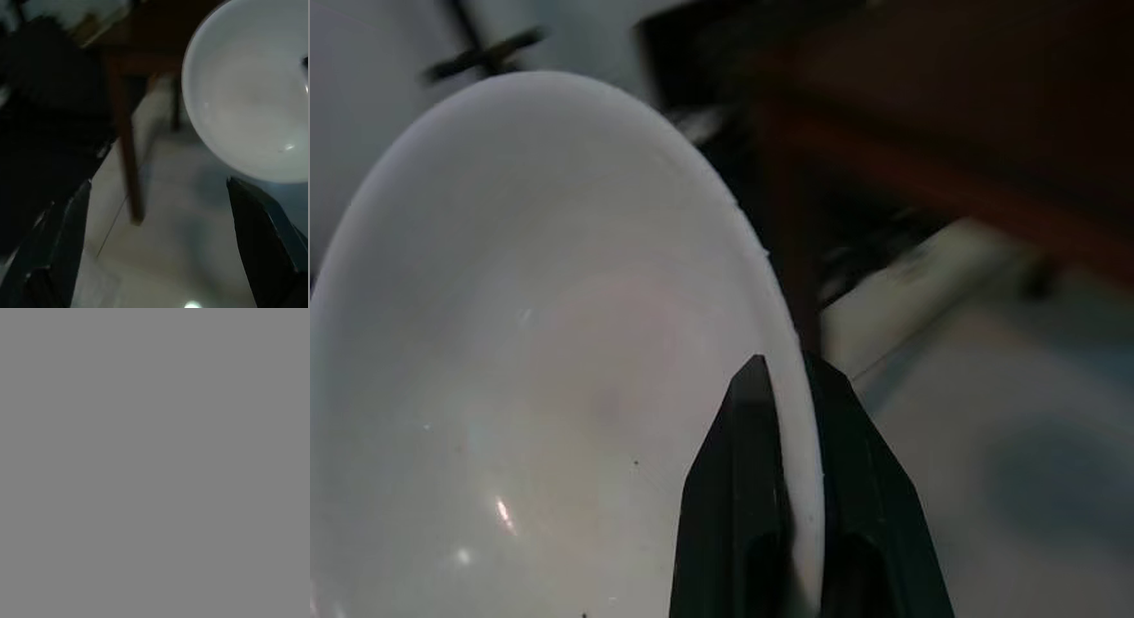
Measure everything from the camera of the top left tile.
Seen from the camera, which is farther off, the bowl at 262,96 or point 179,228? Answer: Point 179,228
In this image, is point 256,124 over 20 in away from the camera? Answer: No
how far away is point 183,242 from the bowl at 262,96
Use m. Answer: About 0.667 m
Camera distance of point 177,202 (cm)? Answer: About 91.0 cm
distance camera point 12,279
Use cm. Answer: About 6.3 cm
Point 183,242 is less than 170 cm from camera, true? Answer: Yes
